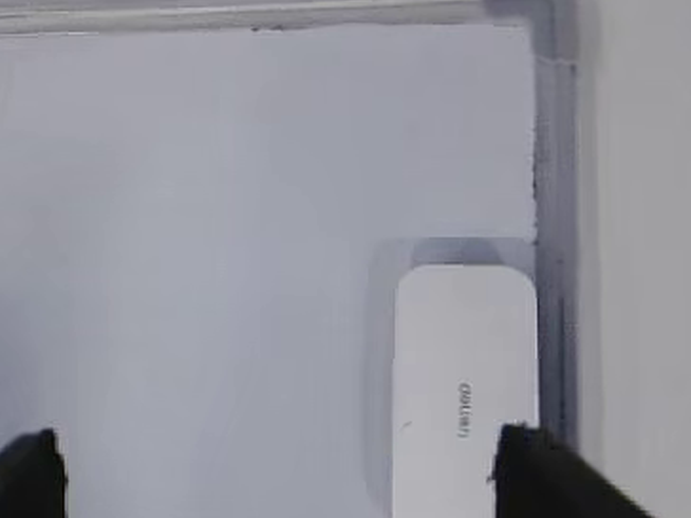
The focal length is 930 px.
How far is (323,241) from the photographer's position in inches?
18.08

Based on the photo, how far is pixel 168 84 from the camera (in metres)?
0.494

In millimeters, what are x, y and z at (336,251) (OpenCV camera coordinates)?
(-4, -4, 457)

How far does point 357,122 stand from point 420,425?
16.1 cm

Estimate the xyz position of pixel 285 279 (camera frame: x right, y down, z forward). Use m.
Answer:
(-0.029, 0.010, 0.457)

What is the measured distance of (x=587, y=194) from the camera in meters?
0.455

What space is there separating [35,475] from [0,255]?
410 mm

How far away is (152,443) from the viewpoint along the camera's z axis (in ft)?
1.460

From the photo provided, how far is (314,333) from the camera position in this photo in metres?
0.448

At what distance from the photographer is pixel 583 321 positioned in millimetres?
440

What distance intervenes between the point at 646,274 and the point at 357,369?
0.140 m

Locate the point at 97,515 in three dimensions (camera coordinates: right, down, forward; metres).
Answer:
(-0.119, 0.124, 0.439)

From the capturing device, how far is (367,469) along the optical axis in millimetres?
428

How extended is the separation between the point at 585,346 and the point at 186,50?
0.255 m

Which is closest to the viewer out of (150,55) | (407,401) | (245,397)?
(407,401)

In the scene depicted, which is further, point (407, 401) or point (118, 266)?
point (118, 266)

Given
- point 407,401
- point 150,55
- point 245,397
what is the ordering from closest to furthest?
point 407,401, point 245,397, point 150,55

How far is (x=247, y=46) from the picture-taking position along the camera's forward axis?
493mm

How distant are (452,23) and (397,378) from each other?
0.619ft

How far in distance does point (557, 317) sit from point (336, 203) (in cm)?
11.8

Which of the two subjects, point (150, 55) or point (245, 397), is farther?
point (150, 55)

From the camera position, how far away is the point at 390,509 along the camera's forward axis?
422 mm
